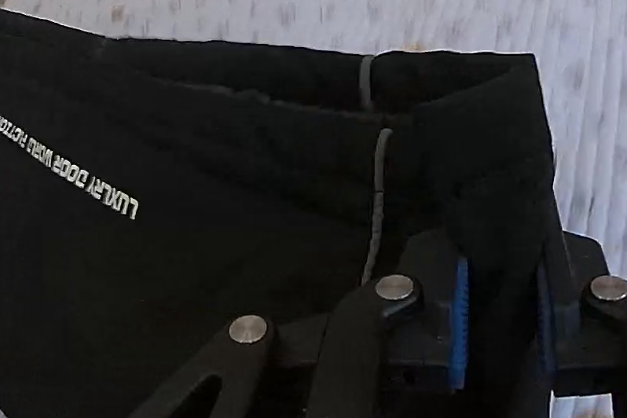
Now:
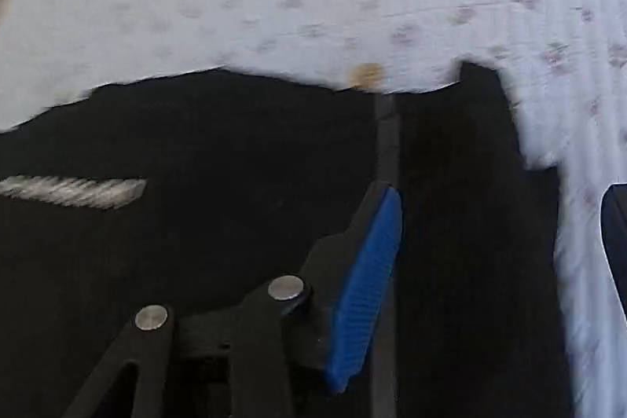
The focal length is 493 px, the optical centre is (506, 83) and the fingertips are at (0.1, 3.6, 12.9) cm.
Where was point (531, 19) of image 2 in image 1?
[564, 43]
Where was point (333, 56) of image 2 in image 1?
[389, 34]
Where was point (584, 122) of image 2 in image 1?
[588, 139]
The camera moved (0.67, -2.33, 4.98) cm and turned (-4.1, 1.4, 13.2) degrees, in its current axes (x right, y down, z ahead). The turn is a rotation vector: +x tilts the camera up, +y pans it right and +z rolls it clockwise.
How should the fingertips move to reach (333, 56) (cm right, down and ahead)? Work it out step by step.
Match in image 1: (389, 34)
Lens distortion: too large to triangulate
Depth by eye ≈ 31.5 cm
Right of the camera ≈ -11.5 cm
Down from the camera ≈ -1.8 cm
From the fingertips = (right, down, depth) - fingertips = (-11.5, -1.8, 31.5) - (0.1, 3.6, 12.9) = (-11.6, -5.4, 18.6) cm
Between the fingers? no
